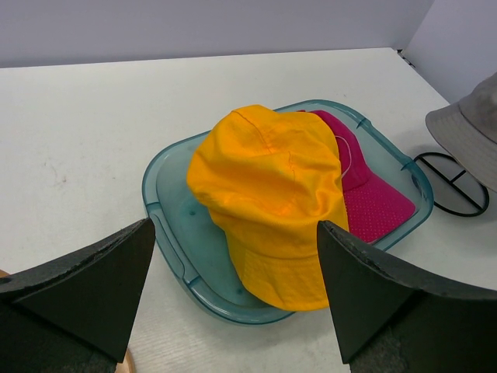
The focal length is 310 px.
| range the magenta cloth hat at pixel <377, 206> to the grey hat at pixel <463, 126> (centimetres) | 18.2 |
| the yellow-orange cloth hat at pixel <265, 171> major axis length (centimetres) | 21.2 |
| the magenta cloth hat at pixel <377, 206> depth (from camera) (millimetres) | 375 |
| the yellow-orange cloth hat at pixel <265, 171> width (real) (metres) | 0.139 |
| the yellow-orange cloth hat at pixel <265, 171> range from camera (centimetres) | 30.1 |
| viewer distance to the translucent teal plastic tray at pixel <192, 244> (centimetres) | 40.4 |
